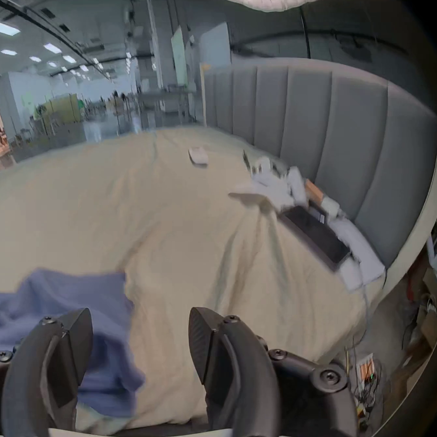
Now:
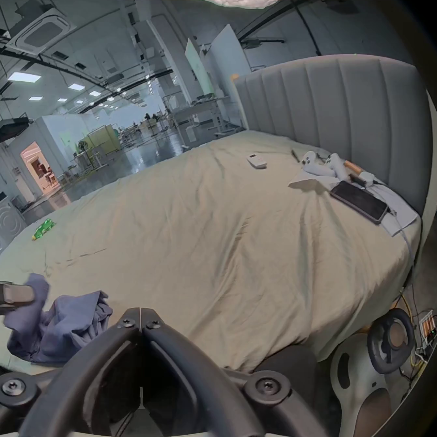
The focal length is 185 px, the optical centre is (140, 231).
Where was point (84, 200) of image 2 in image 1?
[11, 169]
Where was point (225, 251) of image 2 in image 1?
[111, 264]
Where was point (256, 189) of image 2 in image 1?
[183, 188]
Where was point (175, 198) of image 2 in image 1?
[89, 182]
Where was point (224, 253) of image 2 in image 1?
[109, 267]
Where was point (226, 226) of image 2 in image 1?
[127, 230]
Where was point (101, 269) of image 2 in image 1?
out of view
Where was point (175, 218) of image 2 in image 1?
[77, 207]
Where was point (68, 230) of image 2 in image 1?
out of view
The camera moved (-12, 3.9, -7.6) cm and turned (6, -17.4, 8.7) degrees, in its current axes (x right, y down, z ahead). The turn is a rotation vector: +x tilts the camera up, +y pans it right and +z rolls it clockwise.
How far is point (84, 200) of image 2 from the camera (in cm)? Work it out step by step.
In image 1: (11, 169)
Lens distortion: too large to triangulate
Depth by eye ≈ 117.1 cm
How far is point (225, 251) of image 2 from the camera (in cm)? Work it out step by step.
In image 1: (111, 264)
Lens distortion: too large to triangulate
Depth by eye ≈ 34.6 cm
